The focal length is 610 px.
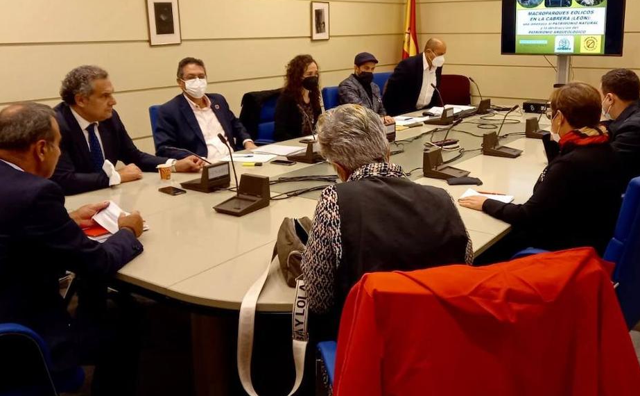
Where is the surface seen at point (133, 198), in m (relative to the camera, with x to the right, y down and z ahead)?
(-0.79, 0.00, 2.62)

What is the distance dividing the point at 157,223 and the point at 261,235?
16.6 inches

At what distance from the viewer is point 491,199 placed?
7.55ft

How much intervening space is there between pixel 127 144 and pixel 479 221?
75.2 inches

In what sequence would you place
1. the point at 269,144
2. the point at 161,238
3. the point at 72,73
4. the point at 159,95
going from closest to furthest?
the point at 161,238 < the point at 72,73 < the point at 269,144 < the point at 159,95

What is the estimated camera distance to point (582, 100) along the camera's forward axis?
7.17ft

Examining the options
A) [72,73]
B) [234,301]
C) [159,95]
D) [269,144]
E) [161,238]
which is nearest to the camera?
[234,301]

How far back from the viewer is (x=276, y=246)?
1.81 metres

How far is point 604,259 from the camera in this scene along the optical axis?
1897mm

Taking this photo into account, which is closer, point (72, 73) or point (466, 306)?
point (466, 306)

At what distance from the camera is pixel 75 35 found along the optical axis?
13.0ft

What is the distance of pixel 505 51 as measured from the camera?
5.87 metres

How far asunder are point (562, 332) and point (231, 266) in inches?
41.6

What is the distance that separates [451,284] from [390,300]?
0.37 feet

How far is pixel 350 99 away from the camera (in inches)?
174

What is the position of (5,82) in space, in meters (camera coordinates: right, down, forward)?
(-1.84, -0.68, 3.66)

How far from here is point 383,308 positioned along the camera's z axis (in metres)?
1.04

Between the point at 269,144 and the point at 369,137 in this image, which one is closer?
the point at 369,137

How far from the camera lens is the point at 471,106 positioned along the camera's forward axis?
5254 millimetres

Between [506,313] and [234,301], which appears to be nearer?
[506,313]

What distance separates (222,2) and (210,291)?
12.1 feet

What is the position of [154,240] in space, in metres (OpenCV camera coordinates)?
(-0.56, 0.14, 2.10)

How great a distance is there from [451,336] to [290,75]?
11.1 feet
